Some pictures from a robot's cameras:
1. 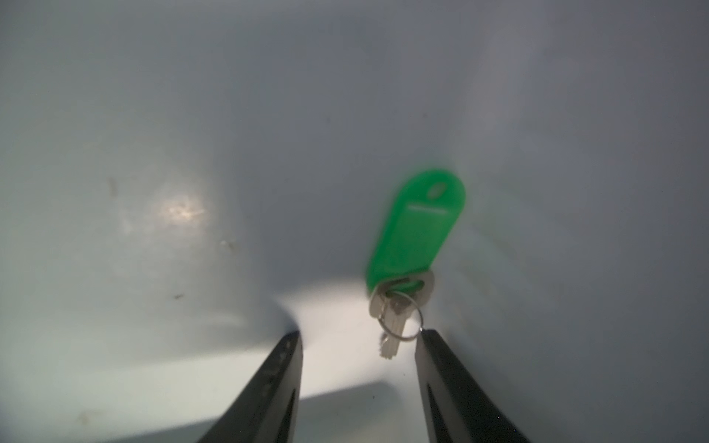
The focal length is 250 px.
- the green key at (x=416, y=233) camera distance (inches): 3.1
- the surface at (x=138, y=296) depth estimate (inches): 2.6
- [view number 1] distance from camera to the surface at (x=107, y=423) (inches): 3.4
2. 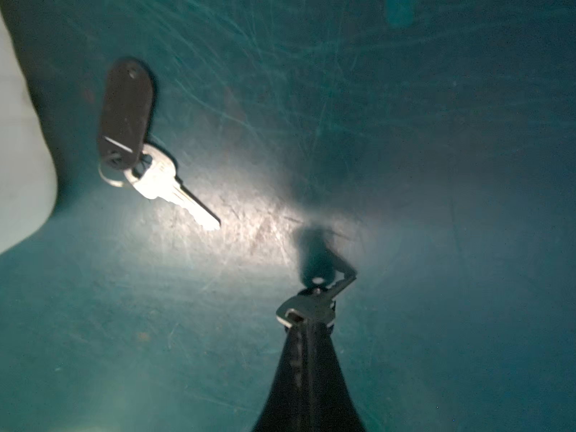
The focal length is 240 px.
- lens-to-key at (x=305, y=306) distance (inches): 4.5
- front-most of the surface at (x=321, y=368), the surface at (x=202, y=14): surface at (x=321, y=368)
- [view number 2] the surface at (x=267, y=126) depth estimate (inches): 4.5
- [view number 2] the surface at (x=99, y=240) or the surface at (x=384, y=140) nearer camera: surface at (x=384, y=140)
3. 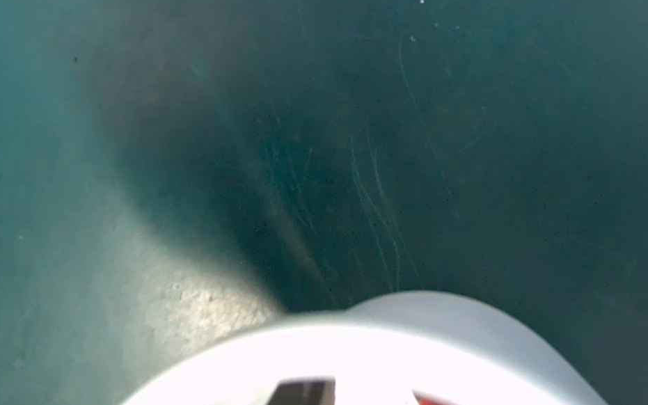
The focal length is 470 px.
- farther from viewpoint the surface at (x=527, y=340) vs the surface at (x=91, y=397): surface at (x=91, y=397)
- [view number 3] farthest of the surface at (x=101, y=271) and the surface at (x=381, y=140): surface at (x=101, y=271)
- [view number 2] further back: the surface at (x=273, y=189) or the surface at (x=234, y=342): surface at (x=234, y=342)
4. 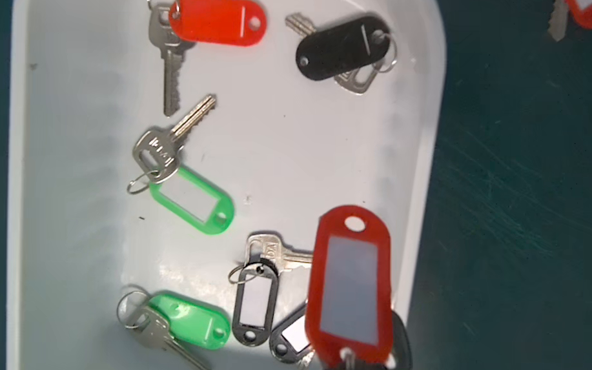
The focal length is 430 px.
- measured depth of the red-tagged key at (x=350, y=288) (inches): 4.1
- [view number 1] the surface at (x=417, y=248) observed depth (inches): 3.2
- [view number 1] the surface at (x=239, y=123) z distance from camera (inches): 2.1
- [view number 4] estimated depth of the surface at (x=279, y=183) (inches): 9.2
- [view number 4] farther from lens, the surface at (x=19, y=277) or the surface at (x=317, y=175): surface at (x=317, y=175)
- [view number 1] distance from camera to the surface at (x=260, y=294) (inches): 3.0
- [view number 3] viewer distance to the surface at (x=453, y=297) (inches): 4.6
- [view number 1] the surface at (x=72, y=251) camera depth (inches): 2.2
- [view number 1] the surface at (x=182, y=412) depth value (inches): 3.7
